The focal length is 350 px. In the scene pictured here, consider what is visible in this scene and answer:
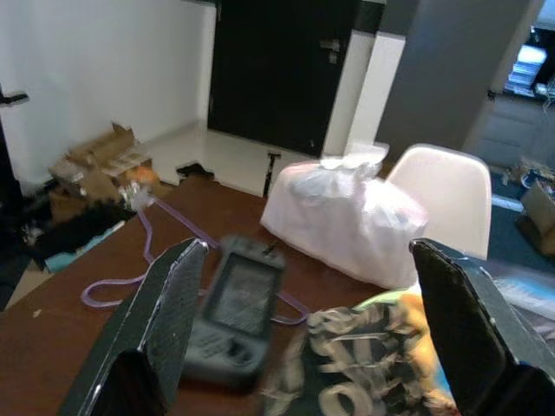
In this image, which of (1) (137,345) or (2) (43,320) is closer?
(1) (137,345)

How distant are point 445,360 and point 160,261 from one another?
0.245 feet

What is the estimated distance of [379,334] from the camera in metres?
0.29

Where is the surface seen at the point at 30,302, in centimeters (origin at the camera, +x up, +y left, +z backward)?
(-10.3, 27.1, -38.3)

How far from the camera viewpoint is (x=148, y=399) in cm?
7.0

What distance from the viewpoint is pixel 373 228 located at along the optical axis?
0.47 m

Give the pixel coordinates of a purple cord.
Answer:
(149, 258)

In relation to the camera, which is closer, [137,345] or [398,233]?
[137,345]

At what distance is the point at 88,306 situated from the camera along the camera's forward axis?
0.39m

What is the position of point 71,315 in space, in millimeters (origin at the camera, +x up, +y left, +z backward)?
(-115, 221, -374)

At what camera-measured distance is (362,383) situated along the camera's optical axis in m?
0.25

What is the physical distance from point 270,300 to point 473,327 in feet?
1.19

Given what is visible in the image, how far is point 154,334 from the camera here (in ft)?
0.24

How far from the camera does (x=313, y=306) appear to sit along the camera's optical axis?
45.9cm

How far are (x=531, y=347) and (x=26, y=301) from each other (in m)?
0.46

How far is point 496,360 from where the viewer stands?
6.8 cm

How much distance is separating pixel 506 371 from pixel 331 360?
8.24 inches

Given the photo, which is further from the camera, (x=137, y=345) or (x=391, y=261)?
(x=391, y=261)
